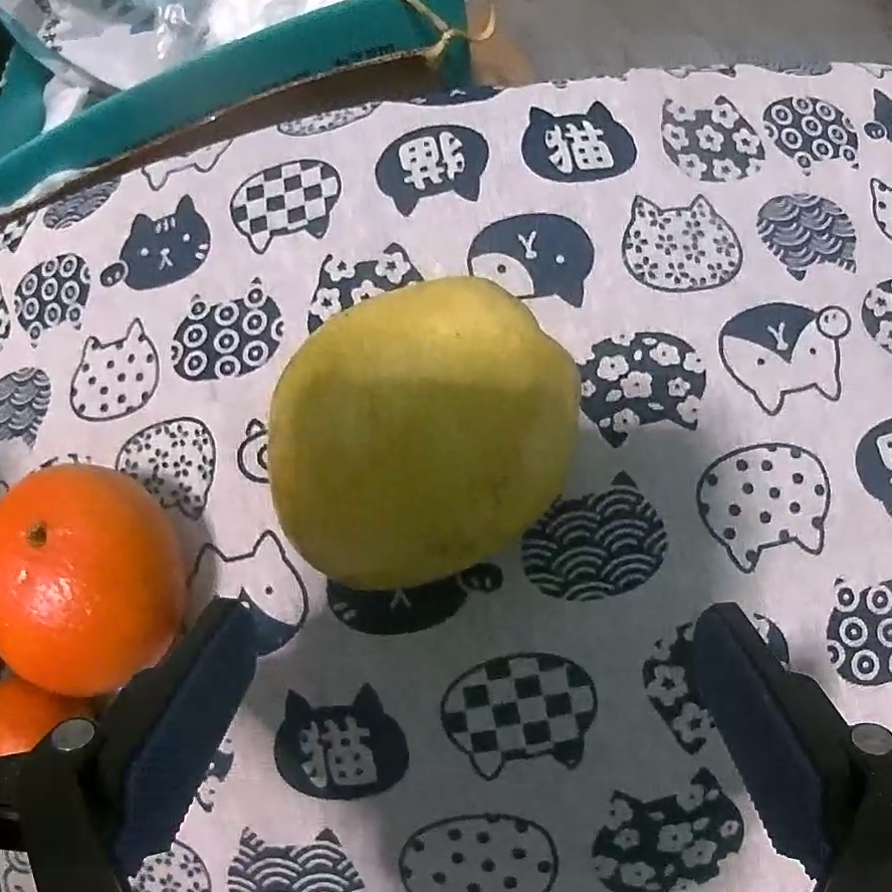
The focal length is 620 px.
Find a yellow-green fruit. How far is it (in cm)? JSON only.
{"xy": [426, 419], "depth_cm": 12.3}
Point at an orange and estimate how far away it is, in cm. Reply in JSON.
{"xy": [79, 578], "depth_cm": 12.7}
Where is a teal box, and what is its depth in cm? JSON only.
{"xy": [376, 24], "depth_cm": 30.4}
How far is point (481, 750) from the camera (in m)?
0.15
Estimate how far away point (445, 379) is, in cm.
12.4
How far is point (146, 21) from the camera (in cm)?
31.4
